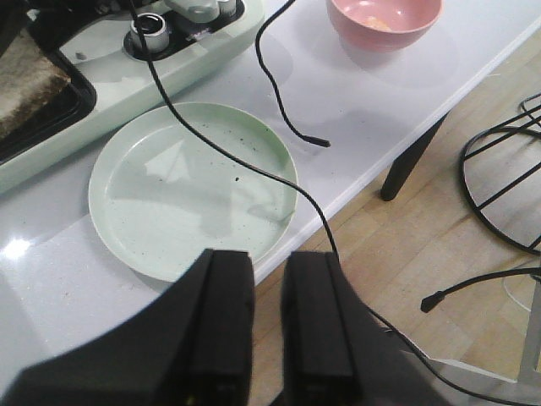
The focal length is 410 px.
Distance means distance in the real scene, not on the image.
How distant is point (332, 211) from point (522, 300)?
1.017 meters

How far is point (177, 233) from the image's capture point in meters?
0.367

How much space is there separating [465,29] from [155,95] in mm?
406

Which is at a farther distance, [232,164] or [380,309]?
[380,309]

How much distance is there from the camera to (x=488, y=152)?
1374 mm

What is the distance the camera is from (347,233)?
1193mm

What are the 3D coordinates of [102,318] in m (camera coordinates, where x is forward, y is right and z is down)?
(0.334, -0.135, 0.107)

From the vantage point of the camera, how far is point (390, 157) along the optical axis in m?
0.434

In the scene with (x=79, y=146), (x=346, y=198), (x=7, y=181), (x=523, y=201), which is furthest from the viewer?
(x=523, y=201)

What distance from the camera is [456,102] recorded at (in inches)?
19.09

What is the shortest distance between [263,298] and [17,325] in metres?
0.796

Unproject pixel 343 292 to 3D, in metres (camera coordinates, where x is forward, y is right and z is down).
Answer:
(0.095, 0.016, 0.025)

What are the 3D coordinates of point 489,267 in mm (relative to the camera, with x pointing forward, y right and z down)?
(1178, 614, 235)

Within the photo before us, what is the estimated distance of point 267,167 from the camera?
1.334 ft

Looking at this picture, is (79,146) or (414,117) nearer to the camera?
(79,146)

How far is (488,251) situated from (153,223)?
3.667 feet

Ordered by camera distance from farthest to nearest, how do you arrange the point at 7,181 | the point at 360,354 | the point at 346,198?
the point at 346,198, the point at 7,181, the point at 360,354

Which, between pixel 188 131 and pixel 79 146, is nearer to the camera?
pixel 79 146

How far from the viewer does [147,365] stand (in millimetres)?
66

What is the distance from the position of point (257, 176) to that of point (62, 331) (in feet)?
0.681

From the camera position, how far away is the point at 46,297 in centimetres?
33.8

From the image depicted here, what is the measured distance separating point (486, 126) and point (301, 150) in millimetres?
1235

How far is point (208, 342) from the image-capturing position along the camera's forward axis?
7.7cm
